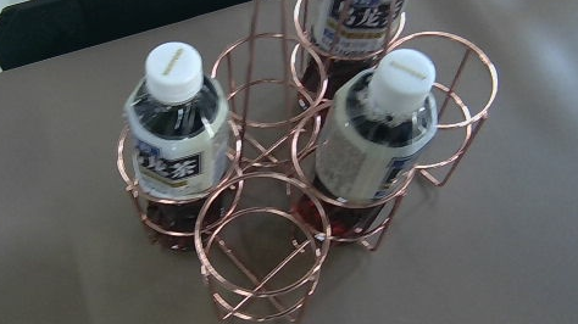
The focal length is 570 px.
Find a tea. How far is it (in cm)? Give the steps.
Position in the image: (173, 151)
Opposite edges: (133, 151), (229, 138)
Span in pixels = sqrt((229 - 133)**2 + (151 - 138)**2) = 97 px
Actual span ~ 6.3 cm
Depth = focal length * actual span / span in pixels = 570 * 6.3 / 97 = 37.0 cm
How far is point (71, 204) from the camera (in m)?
0.521
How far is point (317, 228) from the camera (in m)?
0.481
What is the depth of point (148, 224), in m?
0.483
